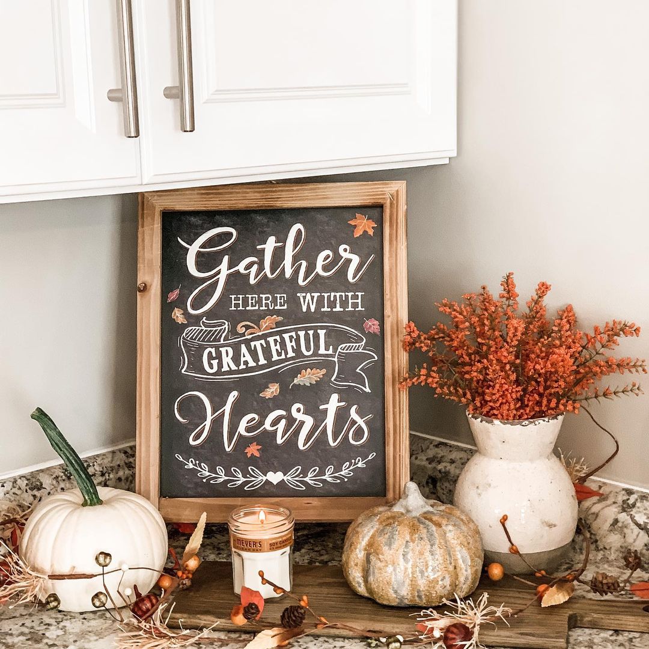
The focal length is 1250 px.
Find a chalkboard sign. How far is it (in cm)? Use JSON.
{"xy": [272, 348], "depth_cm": 156.4}
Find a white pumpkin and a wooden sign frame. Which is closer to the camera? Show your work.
White pumpkin: pixel (91, 535), depth ≈ 139.1 cm
Wooden sign frame: pixel (151, 337), depth ≈ 155.8 cm
Depths: 139.1 < 155.8
Answer: white pumpkin
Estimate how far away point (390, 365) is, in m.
1.553
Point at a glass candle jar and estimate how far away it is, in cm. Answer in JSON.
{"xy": [261, 548], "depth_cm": 140.2}
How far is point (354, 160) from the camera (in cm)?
144.7
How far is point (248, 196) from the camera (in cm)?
155.9
